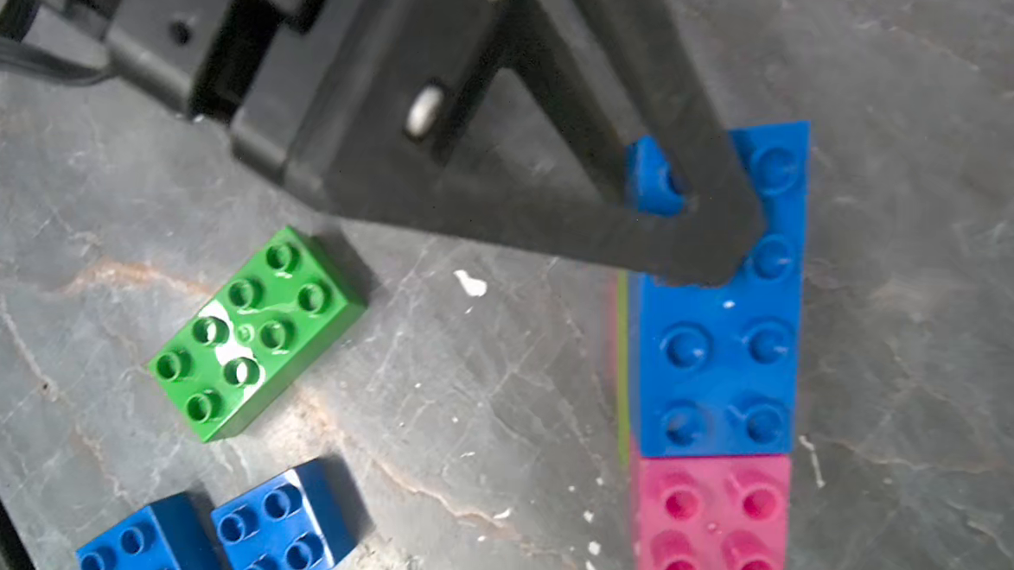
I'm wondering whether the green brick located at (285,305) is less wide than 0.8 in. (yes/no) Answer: no
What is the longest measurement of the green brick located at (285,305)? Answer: Estimated 2.5 in.
